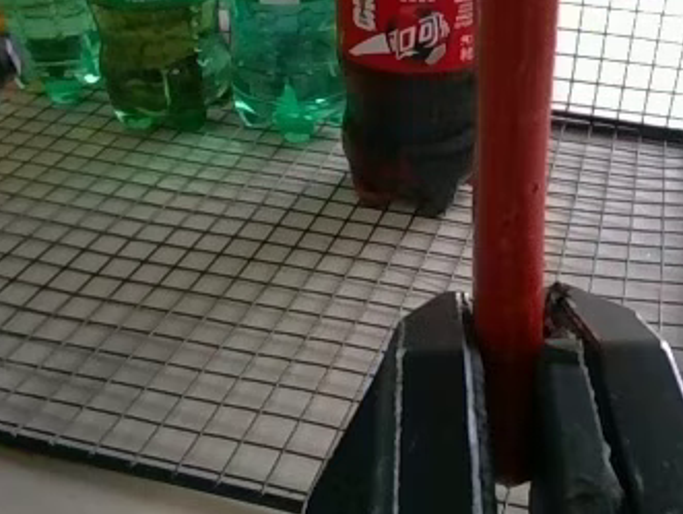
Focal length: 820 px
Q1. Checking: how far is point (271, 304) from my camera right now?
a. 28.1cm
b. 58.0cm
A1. a

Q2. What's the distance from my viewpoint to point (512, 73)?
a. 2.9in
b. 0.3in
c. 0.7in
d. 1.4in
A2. a

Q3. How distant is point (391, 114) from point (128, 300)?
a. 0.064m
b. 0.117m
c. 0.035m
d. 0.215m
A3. b

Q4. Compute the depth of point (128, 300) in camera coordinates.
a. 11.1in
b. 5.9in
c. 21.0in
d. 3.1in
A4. a

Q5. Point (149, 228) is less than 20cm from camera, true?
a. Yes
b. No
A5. b

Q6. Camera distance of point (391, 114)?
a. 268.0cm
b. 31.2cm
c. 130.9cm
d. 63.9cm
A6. b

